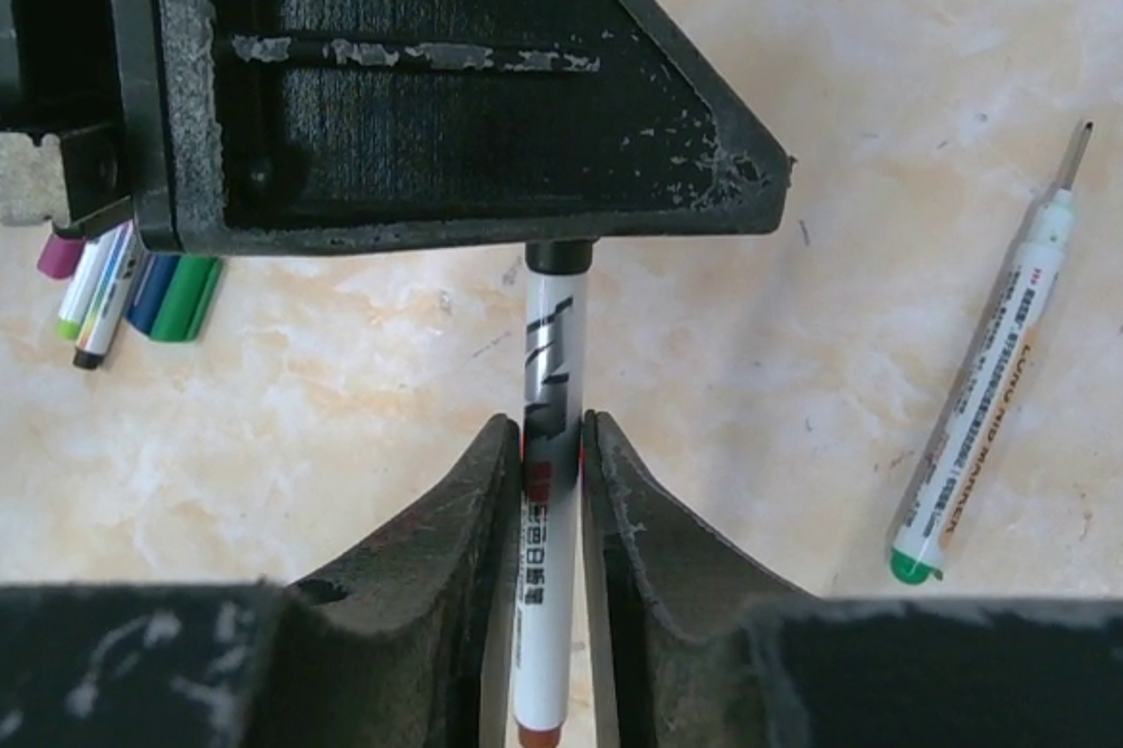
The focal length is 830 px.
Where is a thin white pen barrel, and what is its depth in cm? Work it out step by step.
Pixel: (968, 427)
Endpoints: (914, 558), (1043, 245)
Apparent size = √((1043 - 914)² + (558 - 245)²) = 339 px
Physical size ≈ 8.6 cm
Distance = focal length · physical size / apparent size = 830 · 8.6 / 339 = 21.1 cm
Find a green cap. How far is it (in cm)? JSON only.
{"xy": [187, 300], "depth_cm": 30.2}
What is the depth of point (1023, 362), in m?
0.212
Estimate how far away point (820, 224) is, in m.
0.238
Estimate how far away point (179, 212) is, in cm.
9.4
